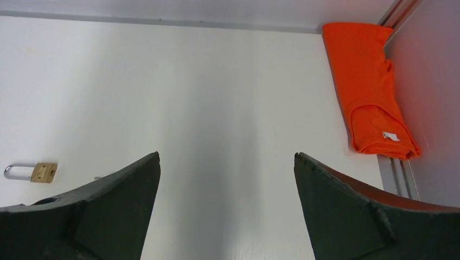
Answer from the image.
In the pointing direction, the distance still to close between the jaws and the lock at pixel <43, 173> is nine centimetres.
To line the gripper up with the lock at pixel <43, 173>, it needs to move twenty-eight centimetres to the left.
